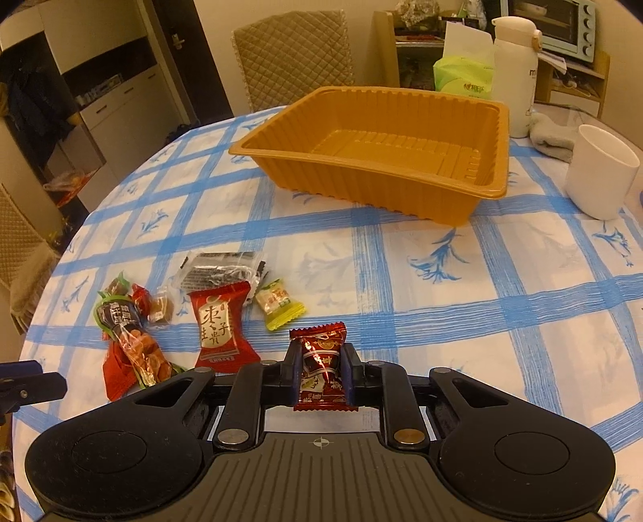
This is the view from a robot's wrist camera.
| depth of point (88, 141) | 153 centimetres |
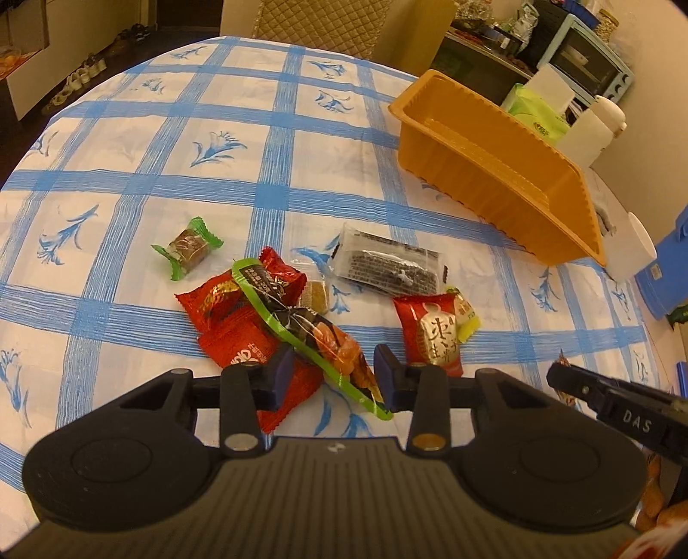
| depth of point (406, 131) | 27 centimetres |
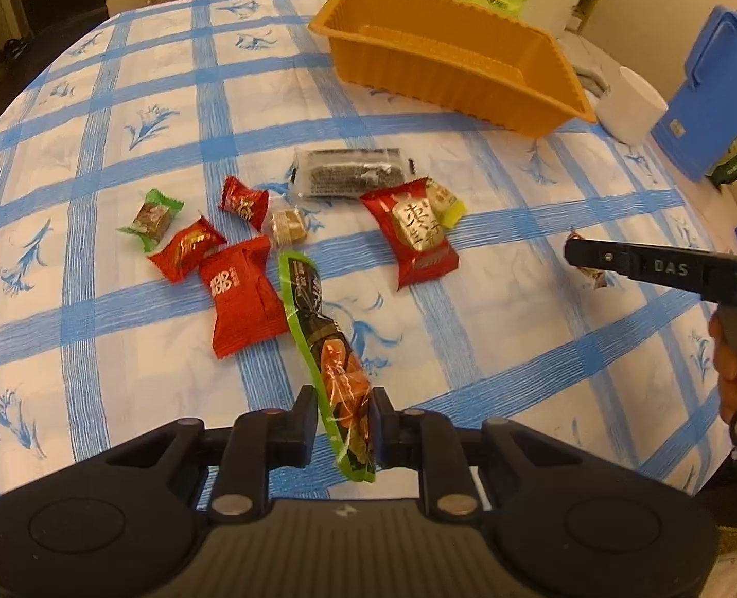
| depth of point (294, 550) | 5 centimetres |
